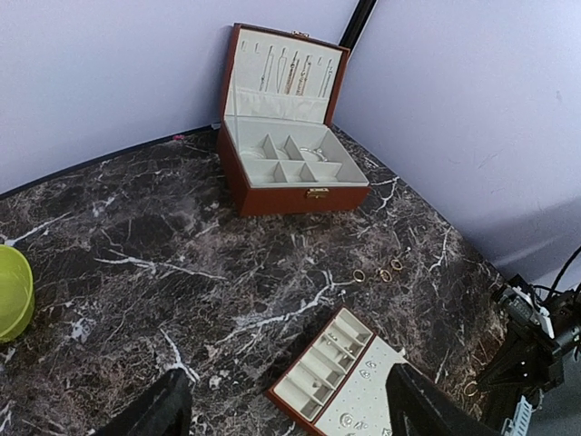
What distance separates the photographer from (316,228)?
19.81 inches

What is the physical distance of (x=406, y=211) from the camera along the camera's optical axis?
62.8cm

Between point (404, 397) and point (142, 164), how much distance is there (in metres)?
0.491

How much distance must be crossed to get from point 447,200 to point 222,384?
0.681 metres

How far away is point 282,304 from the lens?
1.277 ft

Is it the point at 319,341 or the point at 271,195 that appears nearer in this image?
the point at 319,341

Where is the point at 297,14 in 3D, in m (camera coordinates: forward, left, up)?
(0.546, -0.029, 0.419)

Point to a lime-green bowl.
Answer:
(9, 291)

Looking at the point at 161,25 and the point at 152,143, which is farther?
the point at 152,143

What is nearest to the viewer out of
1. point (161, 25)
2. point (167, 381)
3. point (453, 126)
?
point (167, 381)

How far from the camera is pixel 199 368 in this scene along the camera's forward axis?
301 millimetres

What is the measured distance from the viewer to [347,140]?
0.747 m

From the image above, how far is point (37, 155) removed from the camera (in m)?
0.363

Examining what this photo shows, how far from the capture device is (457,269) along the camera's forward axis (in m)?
0.559

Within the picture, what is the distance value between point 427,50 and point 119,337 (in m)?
0.806

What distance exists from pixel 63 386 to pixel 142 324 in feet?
0.381

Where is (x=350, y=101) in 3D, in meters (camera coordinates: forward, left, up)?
(0.810, -0.188, 0.327)

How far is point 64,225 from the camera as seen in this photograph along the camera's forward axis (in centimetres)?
34.6
